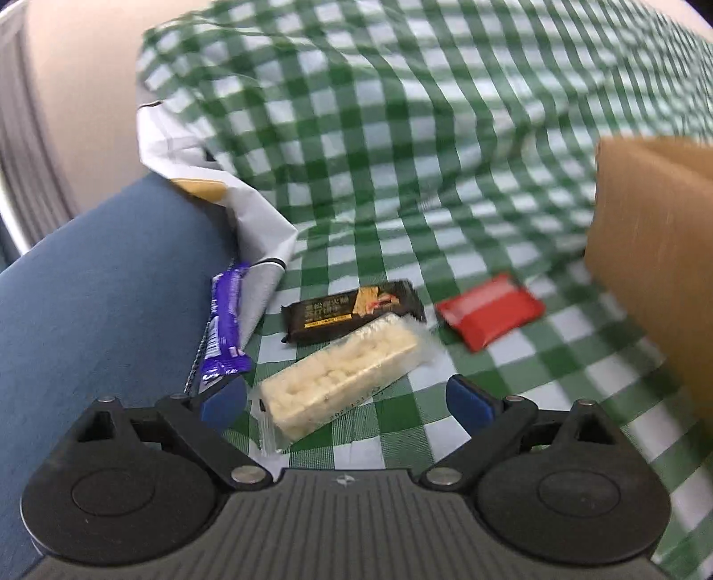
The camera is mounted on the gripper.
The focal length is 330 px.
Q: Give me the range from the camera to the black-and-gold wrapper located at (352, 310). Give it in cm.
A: 26.7 centimetres.
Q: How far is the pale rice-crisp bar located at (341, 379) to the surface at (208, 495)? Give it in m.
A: 0.148 metres.
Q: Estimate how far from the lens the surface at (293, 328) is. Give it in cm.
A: 26.4 centimetres.
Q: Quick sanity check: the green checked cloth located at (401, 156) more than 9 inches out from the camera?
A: Yes.
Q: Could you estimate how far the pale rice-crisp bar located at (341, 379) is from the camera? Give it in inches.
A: 7.8 inches.
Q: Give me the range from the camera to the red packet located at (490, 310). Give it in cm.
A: 24.2 centimetres.
